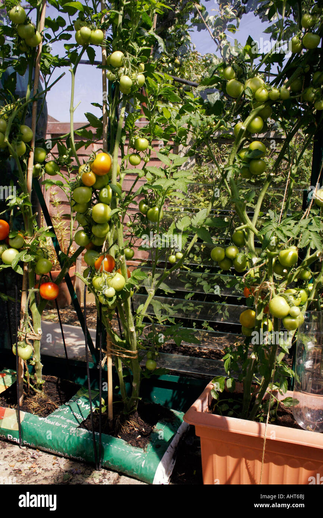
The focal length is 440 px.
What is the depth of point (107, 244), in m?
1.167
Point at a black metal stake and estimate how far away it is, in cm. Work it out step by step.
Pixel: (88, 374)
Edge pixels: (85, 284), (96, 469)
Size in the image = sqrt((96 - 85)^2 + (469 - 284)^2) = 185 px
Actual size ≈ 53.1 cm
Distance from the camera = focal length * actual size / size in the image = 440 * 53.1 / 185 = 126.3 cm
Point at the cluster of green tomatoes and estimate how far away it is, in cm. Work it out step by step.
Pixel: (24, 28)
Edge pixels: (14, 6), (33, 46)
Size in the image = sqrt((33 - 14)^2 + (46 - 6)^2) = 44 px
Actual size ≈ 12.0 cm
Distance from the camera = focal length * actual size / size in the image = 440 * 12.0 / 44 = 120.0 cm
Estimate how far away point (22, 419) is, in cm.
134.7
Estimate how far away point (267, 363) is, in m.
1.107
